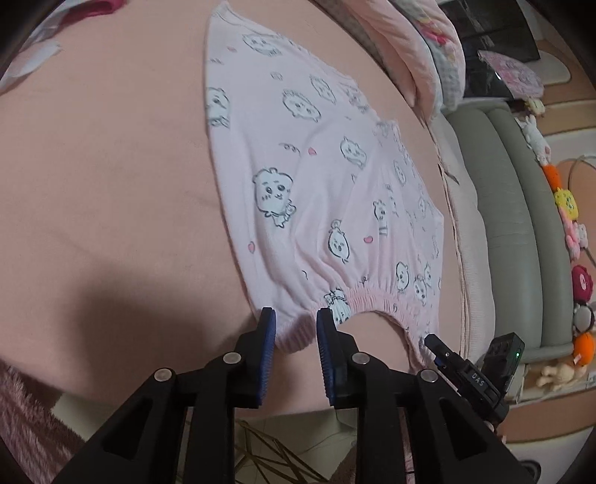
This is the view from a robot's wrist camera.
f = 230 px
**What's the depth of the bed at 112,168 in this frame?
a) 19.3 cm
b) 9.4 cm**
b) 9.4 cm

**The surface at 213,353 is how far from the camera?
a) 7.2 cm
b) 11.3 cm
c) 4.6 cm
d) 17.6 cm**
b) 11.3 cm

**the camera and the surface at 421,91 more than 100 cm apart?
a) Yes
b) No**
b) No

